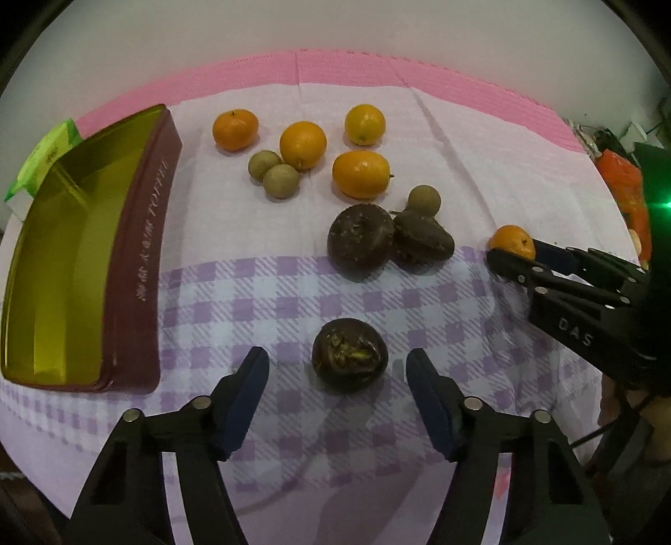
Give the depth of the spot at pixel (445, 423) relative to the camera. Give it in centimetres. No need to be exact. 7 centimetres
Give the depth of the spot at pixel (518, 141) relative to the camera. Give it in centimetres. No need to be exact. 26 centimetres
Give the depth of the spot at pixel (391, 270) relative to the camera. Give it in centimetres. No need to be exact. 16 centimetres
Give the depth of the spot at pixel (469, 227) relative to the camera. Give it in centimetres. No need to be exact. 18 centimetres
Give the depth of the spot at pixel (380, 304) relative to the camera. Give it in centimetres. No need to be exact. 15 centimetres
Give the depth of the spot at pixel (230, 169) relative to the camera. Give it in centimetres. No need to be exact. 18 centimetres
